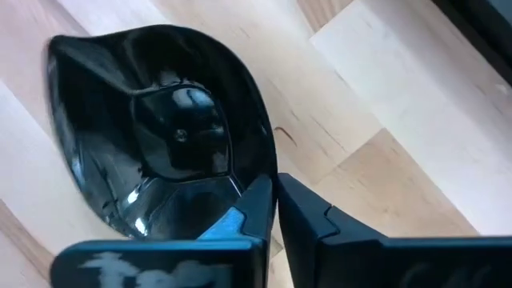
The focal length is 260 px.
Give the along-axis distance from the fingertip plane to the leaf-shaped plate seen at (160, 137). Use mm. 20 millimetres
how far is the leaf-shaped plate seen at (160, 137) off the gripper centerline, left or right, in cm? left: 5.5 centimetres
